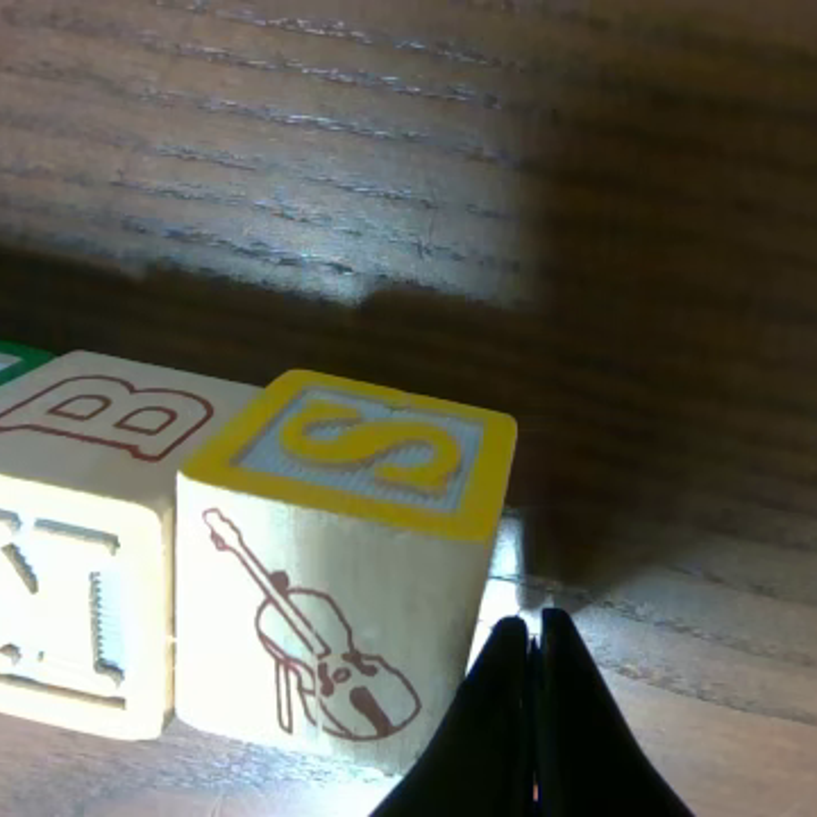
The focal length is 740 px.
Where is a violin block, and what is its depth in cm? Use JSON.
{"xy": [341, 495], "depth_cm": 7.2}
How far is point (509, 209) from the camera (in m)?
0.08
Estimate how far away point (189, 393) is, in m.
0.09
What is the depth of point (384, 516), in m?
0.07
